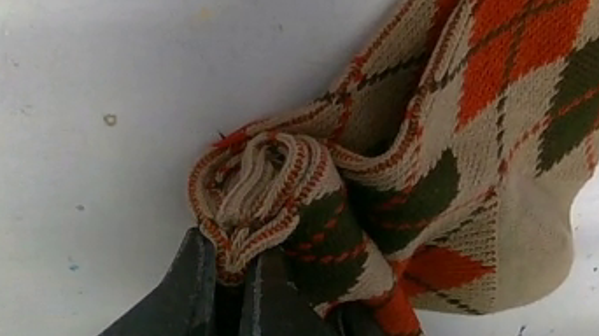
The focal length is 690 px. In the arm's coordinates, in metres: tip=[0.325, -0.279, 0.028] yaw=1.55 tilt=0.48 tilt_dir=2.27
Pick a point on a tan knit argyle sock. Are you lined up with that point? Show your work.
Tan knit argyle sock: pixel (421, 186)
Spot straight below the gripper: (216, 200)
Offset right in the image ≈ 0.042 m
Offset up in the image ≈ 0.008 m
Image right, in the arm's axes = (cos(yaw), sin(yaw)) = (cos(1.55), sin(1.55)) = (0.021, 1.000)
Image up, in the arm's axes = (-sin(yaw), cos(yaw)) = (-1.000, 0.021)
Move = offset right · image right + offset up · image up = 0.042 · (0.021, 1.000) + 0.008 · (-1.000, 0.021) = (-0.007, 0.042) m
Target = tip + move = (0.325, -0.279) + (-0.007, 0.042) = (0.318, -0.237) m
Length of the move = √((-0.007)² + 0.042²) = 0.043 m
Lined up (within 0.02 m)? 0.043 ≥ 0.02, so no
